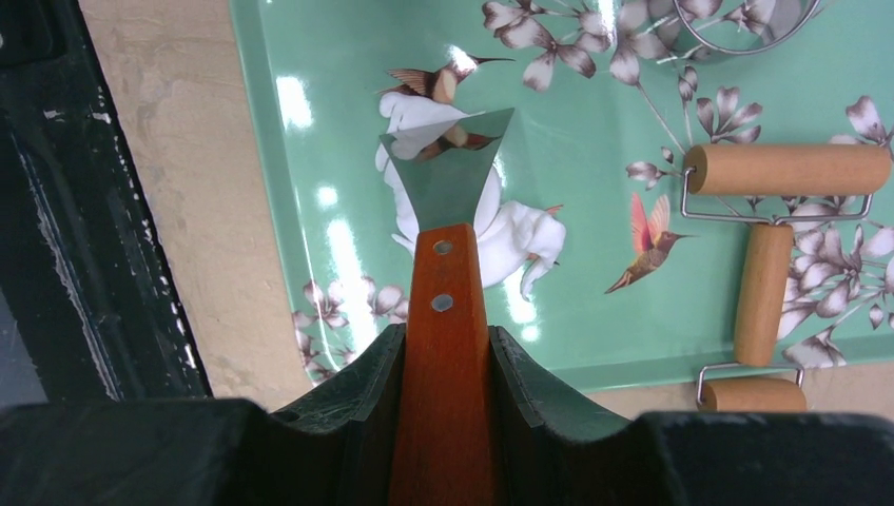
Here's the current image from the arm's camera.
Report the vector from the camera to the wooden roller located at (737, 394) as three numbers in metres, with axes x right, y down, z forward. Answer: [0.183, 0.088, 0.295]
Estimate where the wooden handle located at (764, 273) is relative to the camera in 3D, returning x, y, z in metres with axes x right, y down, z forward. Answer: [0.190, 0.009, 0.279]
